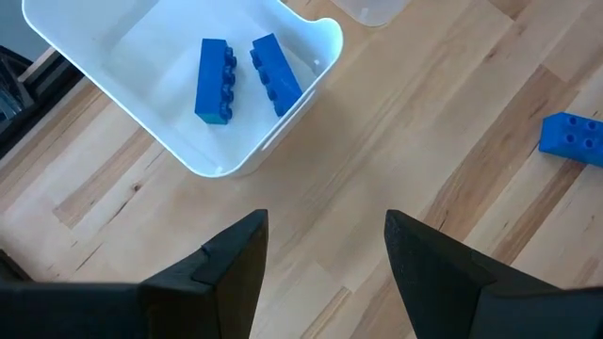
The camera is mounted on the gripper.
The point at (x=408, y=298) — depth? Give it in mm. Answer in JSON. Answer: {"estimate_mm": 89}
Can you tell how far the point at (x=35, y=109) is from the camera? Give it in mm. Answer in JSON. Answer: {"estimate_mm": 267}
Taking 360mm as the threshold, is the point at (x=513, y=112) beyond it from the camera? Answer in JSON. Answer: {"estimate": false}
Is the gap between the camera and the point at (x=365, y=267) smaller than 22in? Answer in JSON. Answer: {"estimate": true}
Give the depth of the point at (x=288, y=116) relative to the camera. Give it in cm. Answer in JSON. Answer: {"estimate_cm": 20.5}
